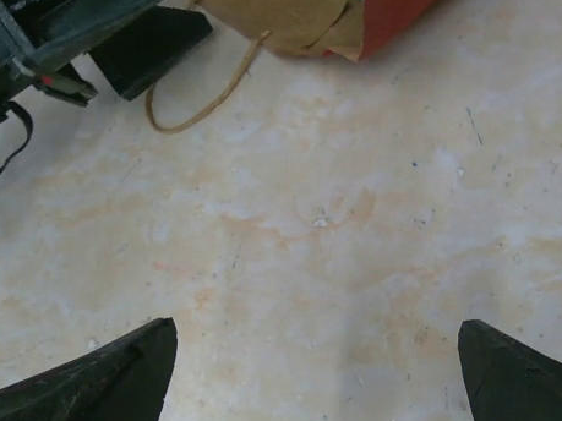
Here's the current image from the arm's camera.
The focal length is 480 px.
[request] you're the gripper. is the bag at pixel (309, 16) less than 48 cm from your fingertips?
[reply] Yes.
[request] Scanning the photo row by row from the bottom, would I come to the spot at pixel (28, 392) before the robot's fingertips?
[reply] Yes.
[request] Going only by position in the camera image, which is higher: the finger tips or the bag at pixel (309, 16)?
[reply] The bag at pixel (309, 16).
